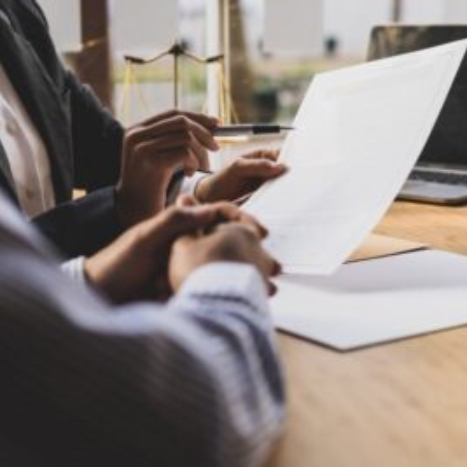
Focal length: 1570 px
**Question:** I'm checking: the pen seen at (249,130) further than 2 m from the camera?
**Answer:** No.

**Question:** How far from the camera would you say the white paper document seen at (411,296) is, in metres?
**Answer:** 1.383

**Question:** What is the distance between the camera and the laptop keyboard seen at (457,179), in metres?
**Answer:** 1.962

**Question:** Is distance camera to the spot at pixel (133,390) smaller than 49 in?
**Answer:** Yes.

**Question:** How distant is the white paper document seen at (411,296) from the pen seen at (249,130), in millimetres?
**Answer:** 381

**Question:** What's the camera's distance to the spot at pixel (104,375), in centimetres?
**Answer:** 97.2

